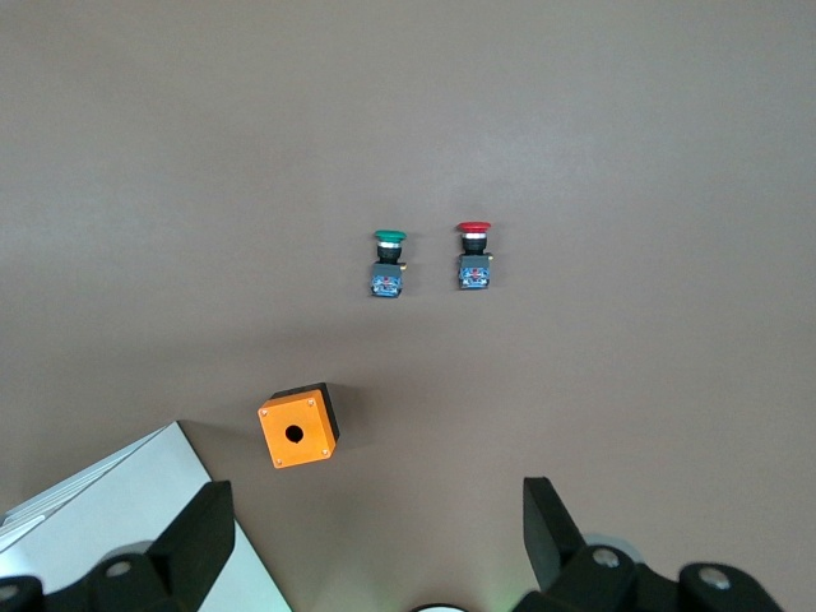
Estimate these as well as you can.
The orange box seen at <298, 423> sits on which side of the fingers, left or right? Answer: left
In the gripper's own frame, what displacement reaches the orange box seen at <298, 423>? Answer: left 11.9 centimetres, down 12.7 centimetres and forward 41.3 centimetres
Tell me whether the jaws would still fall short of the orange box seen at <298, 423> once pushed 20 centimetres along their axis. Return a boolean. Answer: true
